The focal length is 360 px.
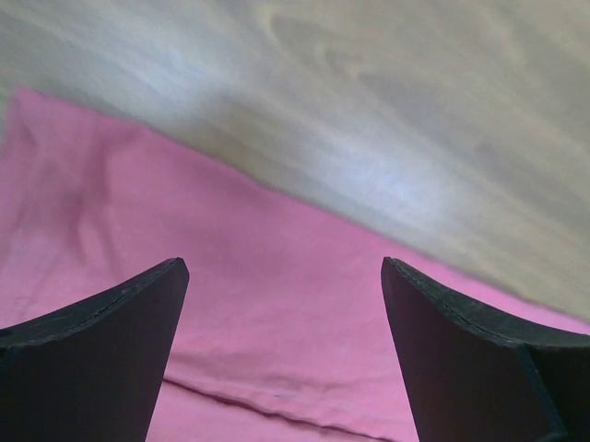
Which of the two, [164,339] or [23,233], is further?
[23,233]

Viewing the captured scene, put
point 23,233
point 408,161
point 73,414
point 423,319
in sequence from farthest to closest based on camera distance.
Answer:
1. point 408,161
2. point 23,233
3. point 423,319
4. point 73,414

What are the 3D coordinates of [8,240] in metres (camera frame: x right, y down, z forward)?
(-0.152, 0.008, 0.188)

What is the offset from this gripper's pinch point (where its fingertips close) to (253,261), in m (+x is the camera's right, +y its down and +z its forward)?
(-0.021, 0.006, 0.073)

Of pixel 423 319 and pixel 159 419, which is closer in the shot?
pixel 423 319

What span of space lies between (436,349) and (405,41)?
0.592ft

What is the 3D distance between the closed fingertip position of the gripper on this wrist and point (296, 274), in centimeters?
8.3

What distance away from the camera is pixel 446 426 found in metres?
0.09

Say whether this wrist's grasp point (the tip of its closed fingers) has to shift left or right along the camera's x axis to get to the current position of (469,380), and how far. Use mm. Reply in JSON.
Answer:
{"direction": "right", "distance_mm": 43}

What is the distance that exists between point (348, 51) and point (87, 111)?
0.468ft

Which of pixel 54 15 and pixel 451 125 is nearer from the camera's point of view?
pixel 54 15

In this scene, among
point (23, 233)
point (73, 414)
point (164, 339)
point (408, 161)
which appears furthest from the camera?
point (408, 161)

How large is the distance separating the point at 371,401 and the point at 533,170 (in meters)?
0.21

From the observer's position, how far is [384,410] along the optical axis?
279mm

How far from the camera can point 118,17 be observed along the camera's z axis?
173mm

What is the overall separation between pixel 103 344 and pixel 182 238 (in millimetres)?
124

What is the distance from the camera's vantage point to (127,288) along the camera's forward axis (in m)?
0.11

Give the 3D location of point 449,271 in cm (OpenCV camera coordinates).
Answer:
(10.9, 3.2, 25.8)

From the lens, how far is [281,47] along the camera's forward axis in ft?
0.63

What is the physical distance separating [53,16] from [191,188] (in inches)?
3.96

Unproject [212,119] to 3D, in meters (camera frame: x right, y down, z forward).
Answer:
(-0.046, -0.058, 0.195)

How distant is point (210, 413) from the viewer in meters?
0.24

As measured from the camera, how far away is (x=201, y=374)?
0.771 feet

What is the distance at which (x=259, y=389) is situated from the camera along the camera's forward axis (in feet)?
0.81

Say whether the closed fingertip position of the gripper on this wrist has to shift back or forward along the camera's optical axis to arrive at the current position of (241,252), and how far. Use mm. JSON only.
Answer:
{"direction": "forward", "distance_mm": 69}

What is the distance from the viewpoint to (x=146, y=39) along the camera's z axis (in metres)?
0.18

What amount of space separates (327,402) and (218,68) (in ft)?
0.77
